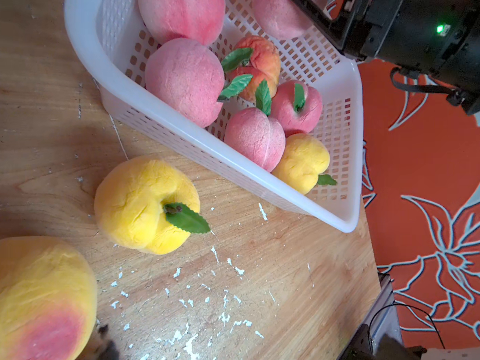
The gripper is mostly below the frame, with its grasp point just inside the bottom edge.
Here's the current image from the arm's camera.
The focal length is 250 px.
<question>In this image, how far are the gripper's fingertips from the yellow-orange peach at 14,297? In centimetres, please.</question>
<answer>Roughly 11 centimetres</answer>
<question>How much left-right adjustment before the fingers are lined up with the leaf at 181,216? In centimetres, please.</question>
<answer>4 centimetres to the left</answer>
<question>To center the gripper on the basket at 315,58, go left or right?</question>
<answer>Right</answer>
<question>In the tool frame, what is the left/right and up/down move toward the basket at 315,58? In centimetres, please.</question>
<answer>11 centimetres to the right / 11 centimetres up</answer>
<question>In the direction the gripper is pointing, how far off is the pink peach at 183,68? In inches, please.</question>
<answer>Roughly 7 inches</answer>
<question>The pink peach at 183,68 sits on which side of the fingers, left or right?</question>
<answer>Left</answer>
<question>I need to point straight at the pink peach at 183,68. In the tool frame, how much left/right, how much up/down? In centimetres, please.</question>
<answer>5 centimetres to the left / 10 centimetres up</answer>
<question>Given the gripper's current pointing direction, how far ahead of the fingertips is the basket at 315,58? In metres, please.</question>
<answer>Roughly 0.34 metres</answer>
